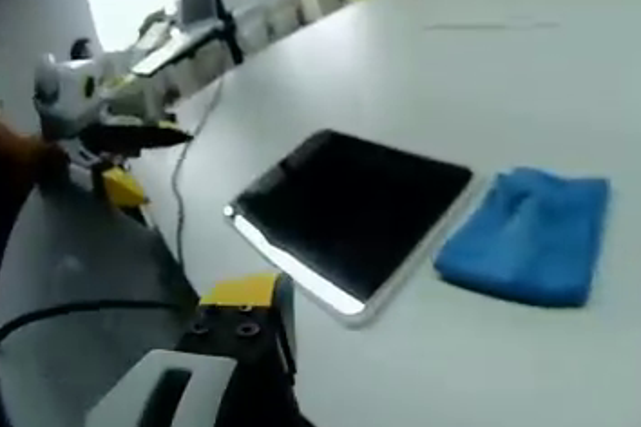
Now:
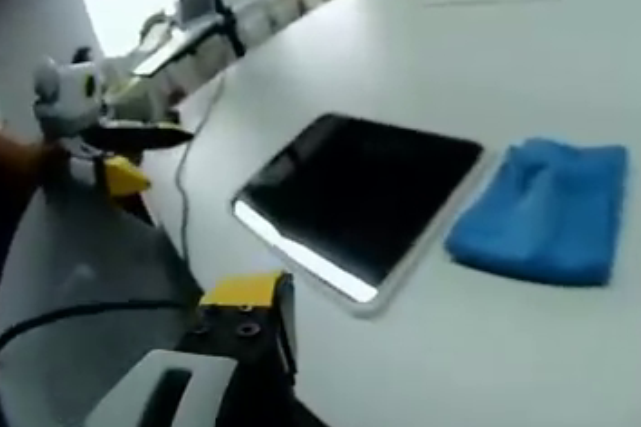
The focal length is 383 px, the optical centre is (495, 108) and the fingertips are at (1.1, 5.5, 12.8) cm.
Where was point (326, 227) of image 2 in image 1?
[317, 238]
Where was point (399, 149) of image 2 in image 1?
[392, 168]
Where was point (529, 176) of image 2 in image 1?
[515, 203]
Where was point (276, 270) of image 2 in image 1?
[273, 272]
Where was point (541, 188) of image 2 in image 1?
[527, 214]
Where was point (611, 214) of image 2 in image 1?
[592, 241]
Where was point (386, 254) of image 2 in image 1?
[376, 268]
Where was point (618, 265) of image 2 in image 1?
[599, 288]
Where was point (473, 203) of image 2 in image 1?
[461, 225]
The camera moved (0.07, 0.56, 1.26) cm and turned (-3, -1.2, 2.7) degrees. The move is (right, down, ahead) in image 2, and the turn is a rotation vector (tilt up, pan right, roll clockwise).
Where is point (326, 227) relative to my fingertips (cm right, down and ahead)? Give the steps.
In image 1: (317, 238)
Lens distortion: too large to triangulate
Estimated depth ≈ 25.8 cm
Right of the camera ≈ -12.7 cm
Down from the camera ≈ 8.9 cm
From the fingertips = (right, down, depth) − fingertips = (-12.7, 8.9, 25.8) − (1.1, 5.5, 12.8) = (-13.8, 3.4, 13.0) cm
Would closing now pinch that exact spot? no
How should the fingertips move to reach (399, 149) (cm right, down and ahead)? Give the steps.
In image 1: (392, 168)
Lens distortion: small
Corrected for the turn = (392, 168) rotated by (3, 1.2, -2.7) degrees = (404, 152)
Disparity in x = 404 − 399 = 5 px, too small to triangulate
Estimated depth ≈ 32.2 cm
Right of the camera ≈ -8.3 cm
Down from the camera ≈ 3.5 cm
From the fingertips = (right, down, depth) − fingertips = (-8.3, 3.5, 32.2) − (1.1, 5.5, 12.8) = (-9.4, -2.0, 19.4) cm
Would closing now pinch that exact spot? no
